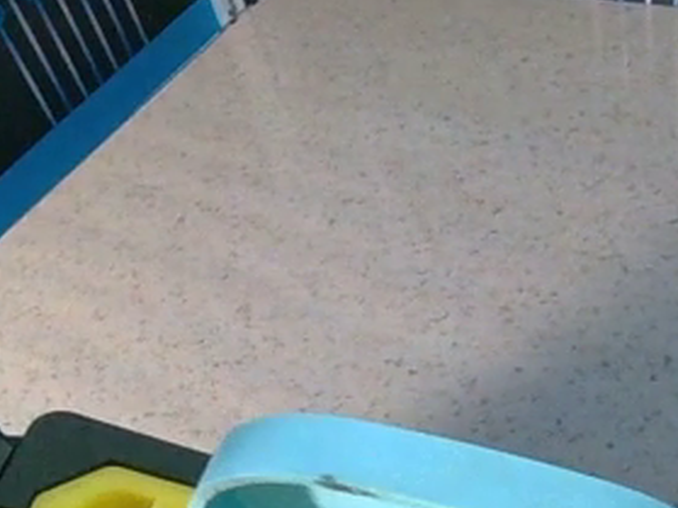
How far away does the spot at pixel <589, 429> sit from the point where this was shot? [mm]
~417 mm
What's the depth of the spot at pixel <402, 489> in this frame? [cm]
~8.7 cm
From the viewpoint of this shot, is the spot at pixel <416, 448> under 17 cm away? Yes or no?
Yes
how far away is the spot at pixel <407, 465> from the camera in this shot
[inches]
~3.5 in
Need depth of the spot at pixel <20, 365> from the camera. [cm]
~54.3 cm
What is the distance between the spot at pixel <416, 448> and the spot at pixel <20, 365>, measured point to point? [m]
~0.496 m
